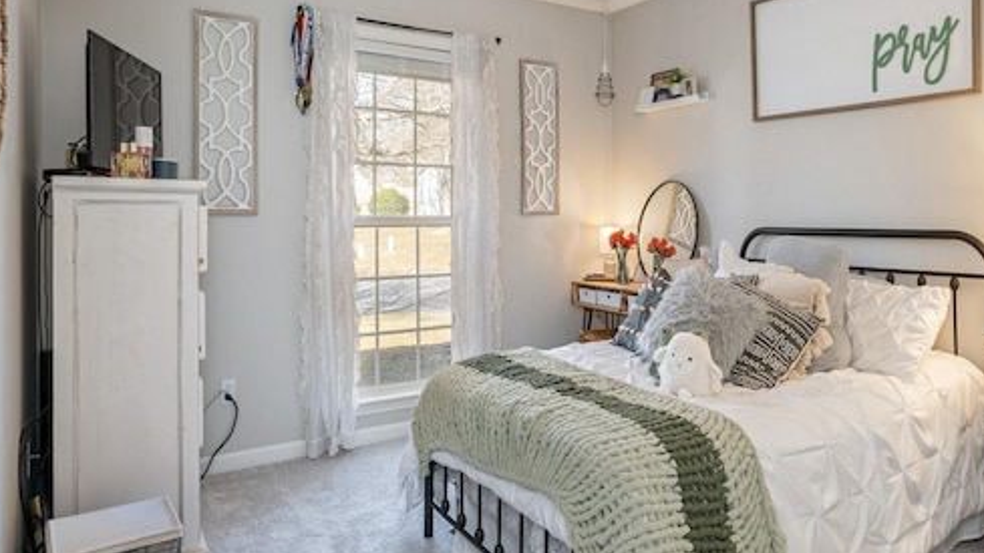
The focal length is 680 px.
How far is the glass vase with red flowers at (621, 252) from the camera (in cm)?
430.3
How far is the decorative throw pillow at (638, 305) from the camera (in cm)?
304.1
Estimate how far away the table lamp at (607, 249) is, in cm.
457.4
